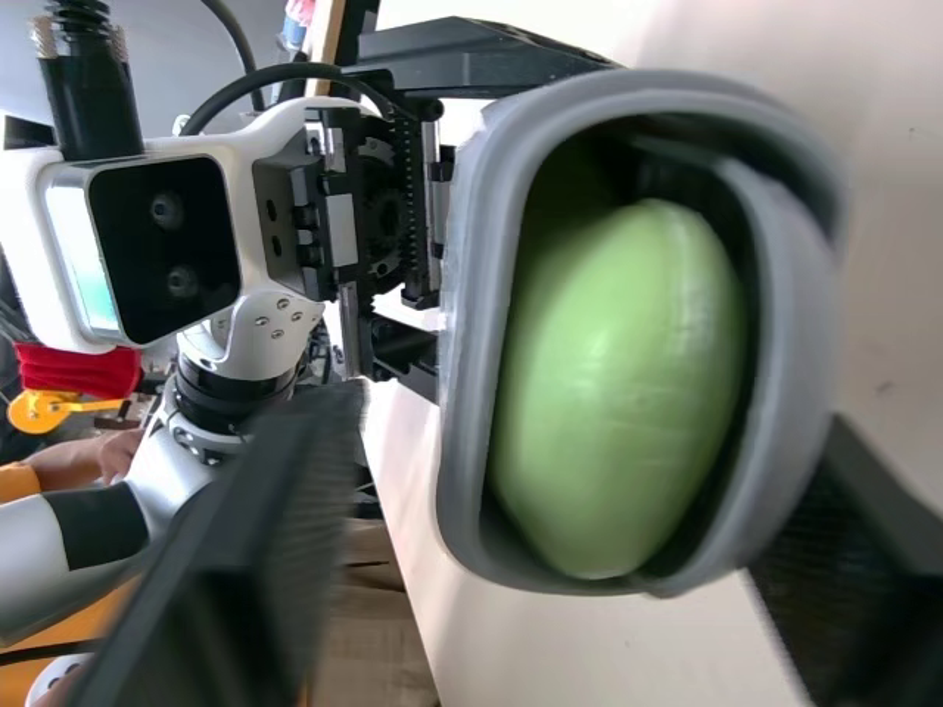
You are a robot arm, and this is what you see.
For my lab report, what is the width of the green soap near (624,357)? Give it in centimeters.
2.4cm.
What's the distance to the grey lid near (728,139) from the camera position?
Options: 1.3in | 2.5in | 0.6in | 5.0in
2.5in
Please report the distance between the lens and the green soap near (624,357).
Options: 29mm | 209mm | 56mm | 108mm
56mm
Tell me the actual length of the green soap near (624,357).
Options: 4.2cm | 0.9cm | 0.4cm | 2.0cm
4.2cm
